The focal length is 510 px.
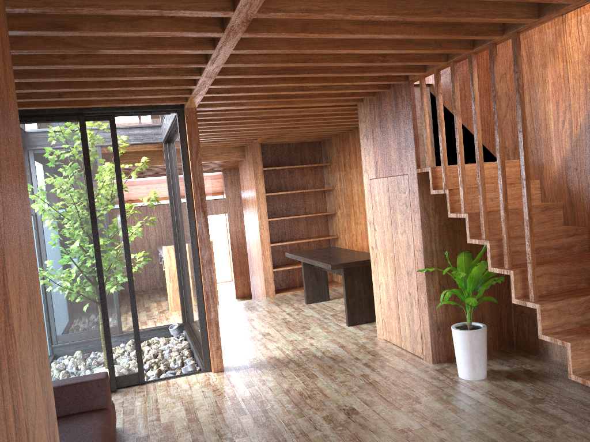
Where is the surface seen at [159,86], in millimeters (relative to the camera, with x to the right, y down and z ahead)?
(-976, -939, 3474)

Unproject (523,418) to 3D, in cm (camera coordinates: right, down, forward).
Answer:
(133, 118, 310)

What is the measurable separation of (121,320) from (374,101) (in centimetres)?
292

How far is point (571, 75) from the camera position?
141 inches

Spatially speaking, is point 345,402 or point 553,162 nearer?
point 345,402

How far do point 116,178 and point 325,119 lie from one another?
101 inches

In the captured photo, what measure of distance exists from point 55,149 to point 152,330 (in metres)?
2.96

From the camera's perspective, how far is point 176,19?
2.42m

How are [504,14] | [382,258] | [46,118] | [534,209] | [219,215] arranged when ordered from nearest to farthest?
[504,14] → [534,209] → [46,118] → [382,258] → [219,215]

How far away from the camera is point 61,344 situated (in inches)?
161

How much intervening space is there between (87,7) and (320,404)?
2.81 metres

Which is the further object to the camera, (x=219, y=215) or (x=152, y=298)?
(x=219, y=215)

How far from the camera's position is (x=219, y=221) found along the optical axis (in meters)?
12.1

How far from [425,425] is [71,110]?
347 centimetres

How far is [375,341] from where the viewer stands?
492 cm

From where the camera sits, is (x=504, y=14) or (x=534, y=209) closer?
(x=504, y=14)

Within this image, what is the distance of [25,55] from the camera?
2.72m

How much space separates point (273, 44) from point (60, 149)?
2.17m

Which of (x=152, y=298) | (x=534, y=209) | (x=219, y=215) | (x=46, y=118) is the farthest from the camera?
(x=219, y=215)

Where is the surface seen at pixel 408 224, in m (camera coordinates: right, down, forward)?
(0.88, 0.00, 4.29)

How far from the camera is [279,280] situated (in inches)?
318

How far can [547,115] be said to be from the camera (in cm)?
381

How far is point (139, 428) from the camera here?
11.4 ft
